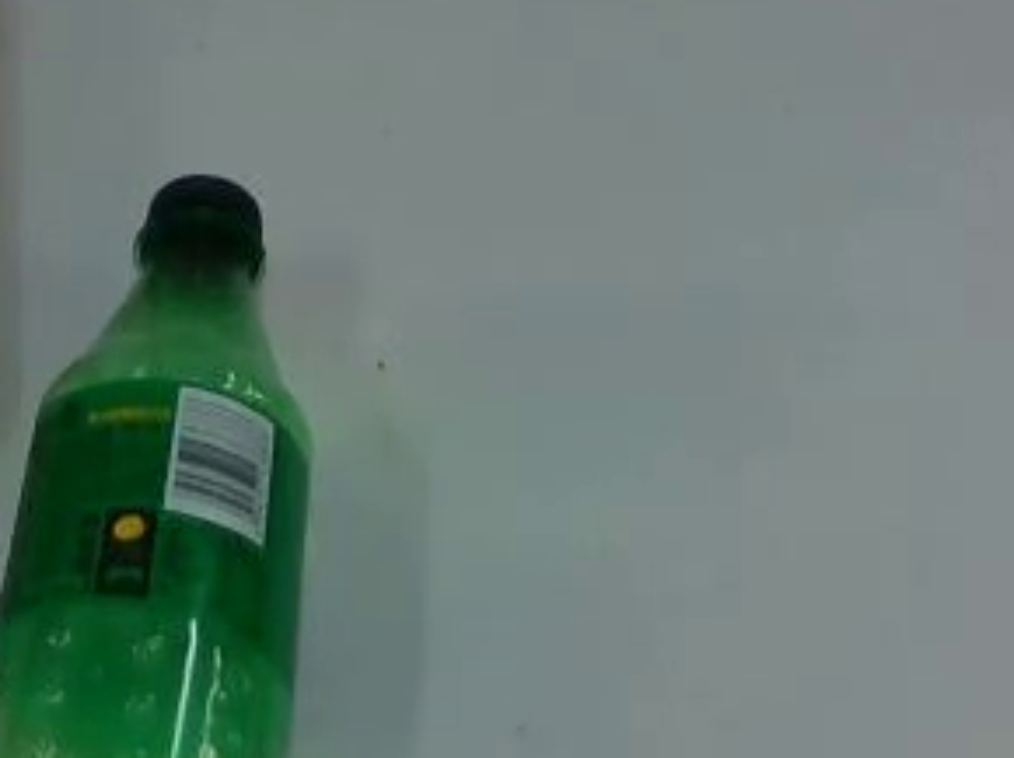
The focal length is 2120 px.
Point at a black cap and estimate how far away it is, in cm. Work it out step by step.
Location: (204, 221)
Edges: (147, 217), (262, 228)
Size in the image = sqrt((262 - 147)^2 + (228 - 217)^2) = 116 px
True size: about 2.8 cm
Distance from the camera = focal length * true size / size in the image = 2120 * 2.8 / 116 = 51.2 cm
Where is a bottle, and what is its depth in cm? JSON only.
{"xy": [148, 616], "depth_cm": 41.0}
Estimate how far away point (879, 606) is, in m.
0.478
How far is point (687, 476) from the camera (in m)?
0.504
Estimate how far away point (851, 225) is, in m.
0.556
